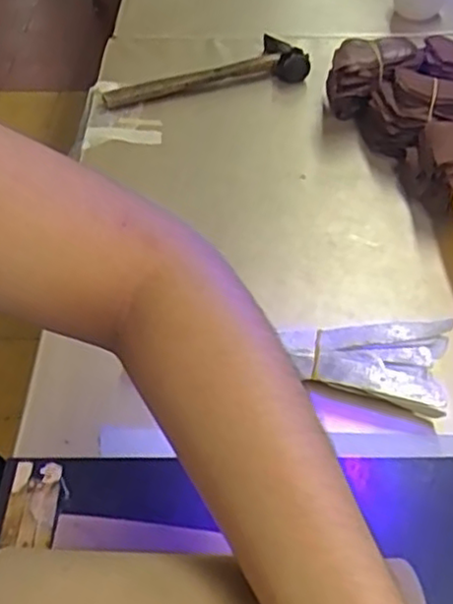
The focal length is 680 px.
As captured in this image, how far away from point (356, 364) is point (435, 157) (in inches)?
9.02

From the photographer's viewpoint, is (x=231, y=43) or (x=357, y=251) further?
(x=231, y=43)

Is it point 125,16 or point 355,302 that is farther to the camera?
point 125,16

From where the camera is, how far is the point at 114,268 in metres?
0.288

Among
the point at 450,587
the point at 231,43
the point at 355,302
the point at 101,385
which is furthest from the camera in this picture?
the point at 231,43

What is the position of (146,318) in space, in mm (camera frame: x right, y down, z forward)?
(-34, 7, 290)

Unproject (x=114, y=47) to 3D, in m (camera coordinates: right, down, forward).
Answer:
(-0.144, -0.329, 0.862)

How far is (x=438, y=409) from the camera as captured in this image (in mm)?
490

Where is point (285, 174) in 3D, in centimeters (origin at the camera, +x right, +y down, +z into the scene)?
(5.9, -12.9, 68.5)

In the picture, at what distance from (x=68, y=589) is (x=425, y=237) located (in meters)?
0.464

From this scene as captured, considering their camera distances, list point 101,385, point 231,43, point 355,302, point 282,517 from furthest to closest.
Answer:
1. point 231,43
2. point 355,302
3. point 101,385
4. point 282,517

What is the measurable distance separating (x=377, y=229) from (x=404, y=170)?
0.079 meters

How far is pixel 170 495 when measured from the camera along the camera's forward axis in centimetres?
43.3

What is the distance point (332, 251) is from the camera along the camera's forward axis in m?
0.625

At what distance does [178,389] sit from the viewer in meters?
0.281

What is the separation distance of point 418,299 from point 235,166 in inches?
9.75

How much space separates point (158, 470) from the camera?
447 mm

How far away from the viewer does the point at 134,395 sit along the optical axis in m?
0.518

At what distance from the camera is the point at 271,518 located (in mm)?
250

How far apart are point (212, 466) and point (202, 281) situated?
78 millimetres

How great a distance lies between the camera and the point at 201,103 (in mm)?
775

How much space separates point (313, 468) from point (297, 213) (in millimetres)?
429

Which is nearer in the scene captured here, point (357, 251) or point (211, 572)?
point (211, 572)
